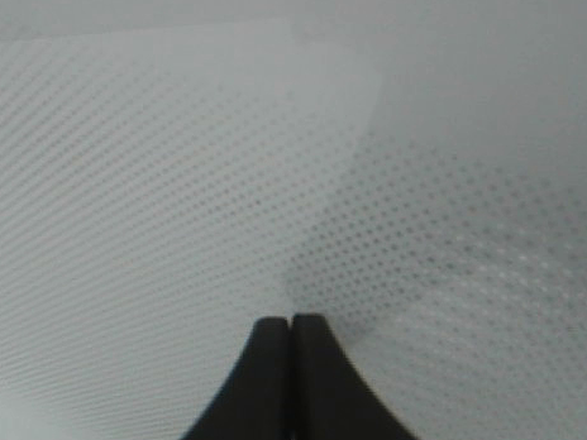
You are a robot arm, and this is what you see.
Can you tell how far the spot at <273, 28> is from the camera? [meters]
0.119 meters
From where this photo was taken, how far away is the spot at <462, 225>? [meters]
0.120 meters
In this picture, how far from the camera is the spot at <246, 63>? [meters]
0.124 meters
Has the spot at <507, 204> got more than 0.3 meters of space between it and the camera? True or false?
False
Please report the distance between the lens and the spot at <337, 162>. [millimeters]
125 millimeters
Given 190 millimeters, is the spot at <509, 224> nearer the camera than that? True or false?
True
